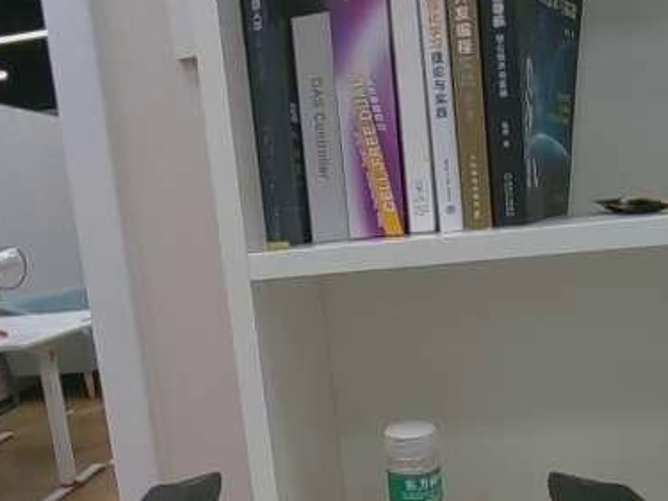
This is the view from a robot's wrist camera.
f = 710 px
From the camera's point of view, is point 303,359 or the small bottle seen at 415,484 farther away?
It would be point 303,359.

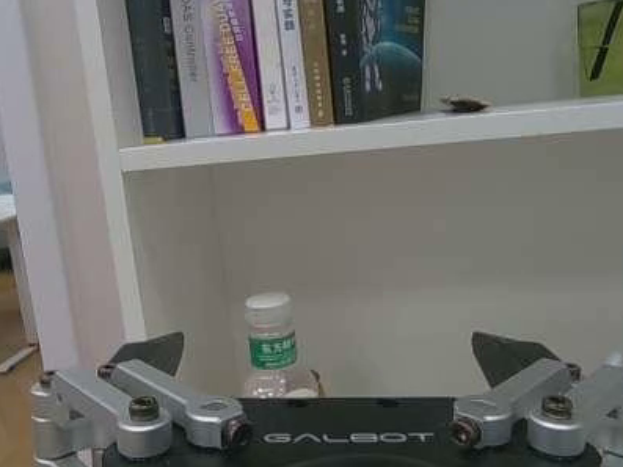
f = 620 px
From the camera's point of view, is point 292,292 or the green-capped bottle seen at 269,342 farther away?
It would be point 292,292.

